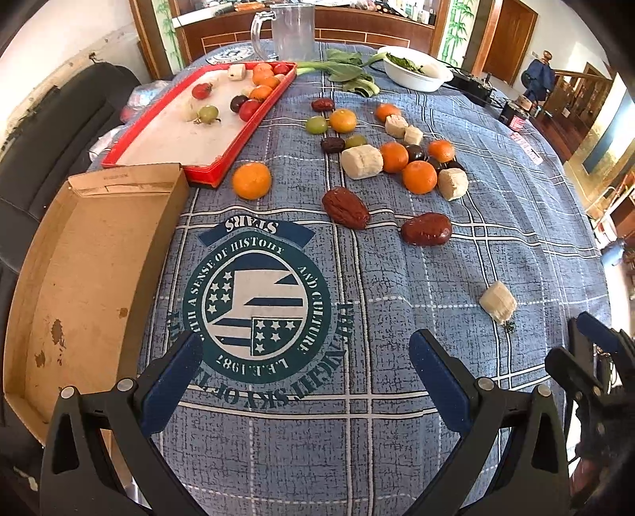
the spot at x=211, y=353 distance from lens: 0.16 metres
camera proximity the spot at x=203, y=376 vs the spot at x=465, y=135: the spot at x=203, y=376
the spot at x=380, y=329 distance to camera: 0.17 metres
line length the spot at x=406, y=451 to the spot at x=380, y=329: 0.10 metres
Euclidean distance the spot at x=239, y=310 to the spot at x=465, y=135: 0.40 metres
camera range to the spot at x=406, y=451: 0.13 metres
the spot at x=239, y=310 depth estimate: 0.18 metres
